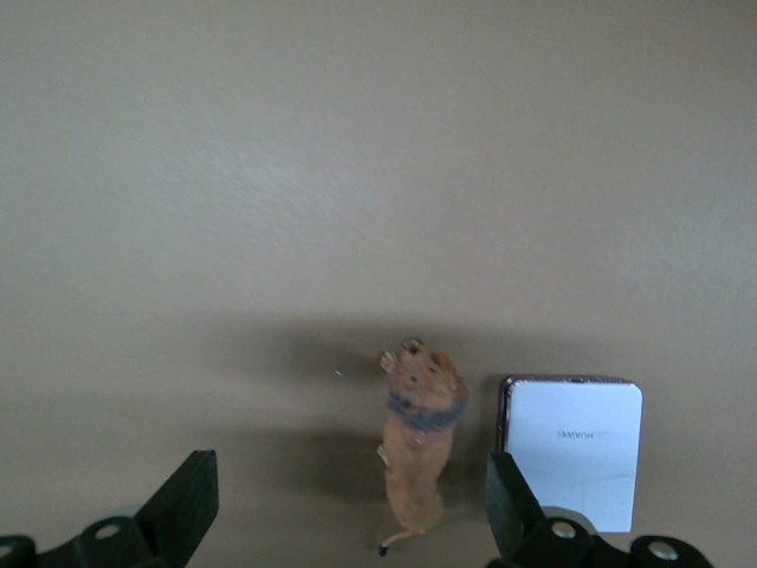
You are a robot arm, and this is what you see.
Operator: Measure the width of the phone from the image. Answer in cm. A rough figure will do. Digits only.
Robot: 8
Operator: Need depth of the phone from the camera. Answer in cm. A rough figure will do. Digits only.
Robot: 24
